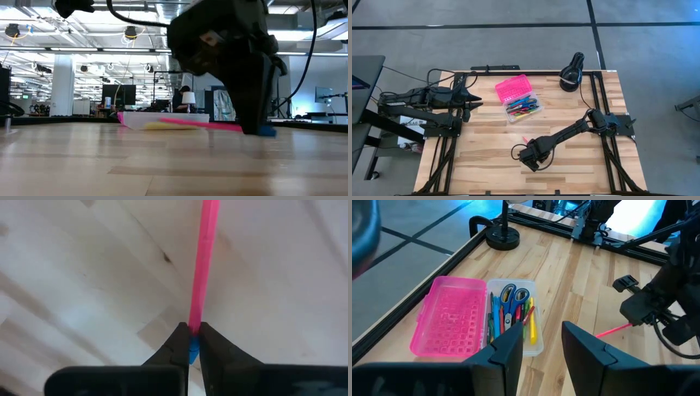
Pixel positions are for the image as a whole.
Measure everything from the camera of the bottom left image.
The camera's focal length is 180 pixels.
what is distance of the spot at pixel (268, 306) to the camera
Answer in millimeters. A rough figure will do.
Around 117 millimetres.
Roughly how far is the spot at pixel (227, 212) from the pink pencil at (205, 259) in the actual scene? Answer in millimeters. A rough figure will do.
Best guess: 28 millimetres.
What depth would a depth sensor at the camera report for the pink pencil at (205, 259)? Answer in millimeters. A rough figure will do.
The camera is 95 millimetres from the pink pencil at (205, 259).
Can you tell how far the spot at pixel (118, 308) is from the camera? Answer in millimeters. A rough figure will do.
Estimated at 122 millimetres.
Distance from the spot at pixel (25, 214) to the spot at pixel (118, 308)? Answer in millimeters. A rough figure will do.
Just about 74 millimetres.
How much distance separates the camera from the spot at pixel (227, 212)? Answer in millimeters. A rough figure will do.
Its depth is about 94 millimetres.
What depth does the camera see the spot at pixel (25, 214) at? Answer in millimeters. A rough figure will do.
The spot at pixel (25, 214) sits about 98 millimetres away.
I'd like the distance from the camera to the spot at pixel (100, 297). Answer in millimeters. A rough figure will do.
119 millimetres or so.
